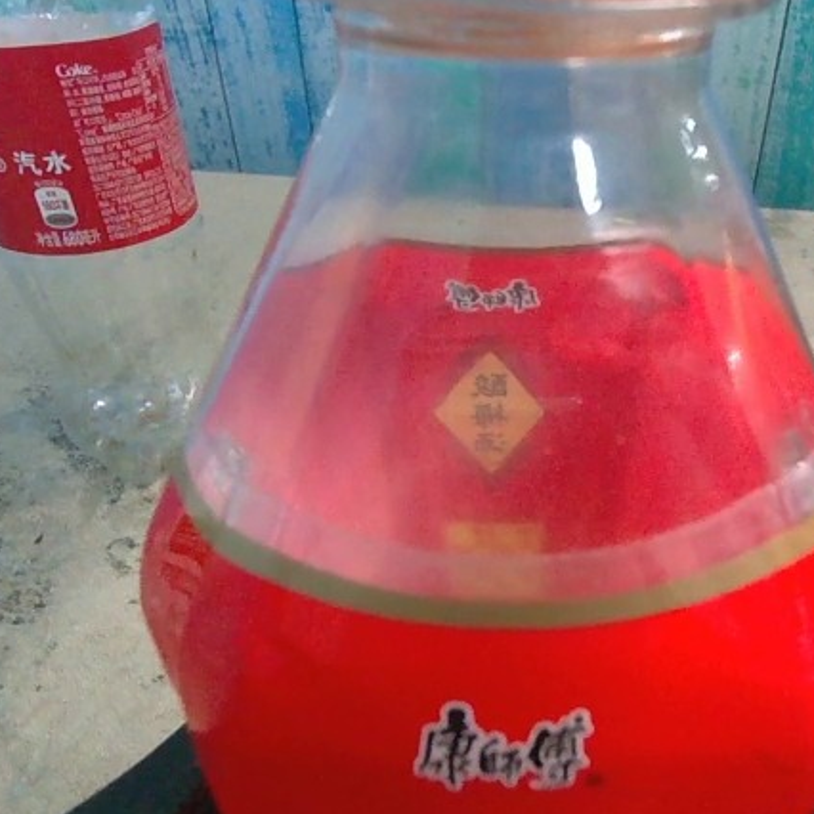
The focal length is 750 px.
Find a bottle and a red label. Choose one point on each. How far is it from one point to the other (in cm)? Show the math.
Bottle: at (37, 35), depth ≈ 21.2 cm
Red label: at (67, 134), depth ≈ 22.6 cm
Gap across the image ≈ 2.4 cm
Depth gap = 22.6 - 21.2 = 1.4 cm
Total distance = √(gap across the image² + depth gap²) = √(2.4² + 1.4²) = 2.8 cm
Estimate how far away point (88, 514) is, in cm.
29.4
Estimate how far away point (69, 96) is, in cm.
22.1
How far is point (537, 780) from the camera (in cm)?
5.4
